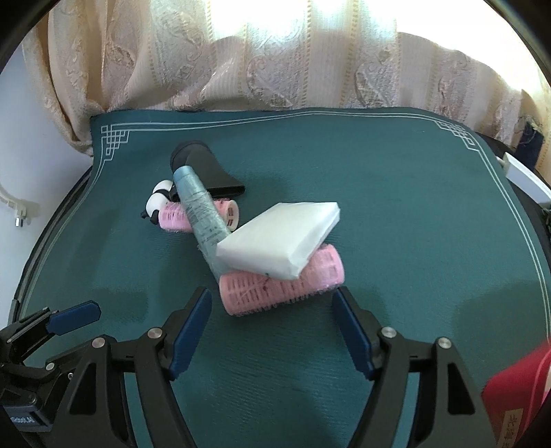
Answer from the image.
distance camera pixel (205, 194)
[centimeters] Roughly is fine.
15 cm
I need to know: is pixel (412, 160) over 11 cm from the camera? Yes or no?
yes
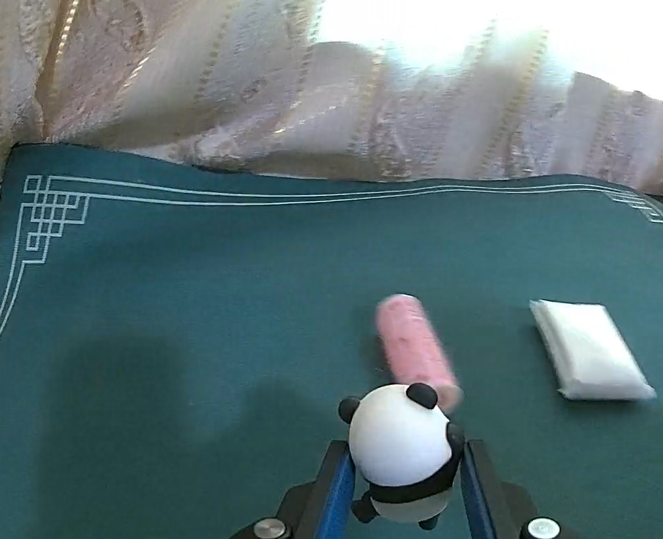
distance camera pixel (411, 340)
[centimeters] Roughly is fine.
20 cm
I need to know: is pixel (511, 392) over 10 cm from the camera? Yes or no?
yes
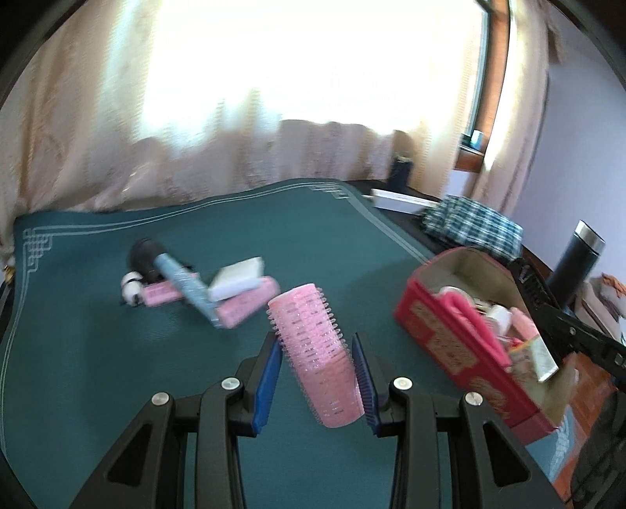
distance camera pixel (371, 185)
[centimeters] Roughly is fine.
61 cm
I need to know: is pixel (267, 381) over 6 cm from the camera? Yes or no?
yes
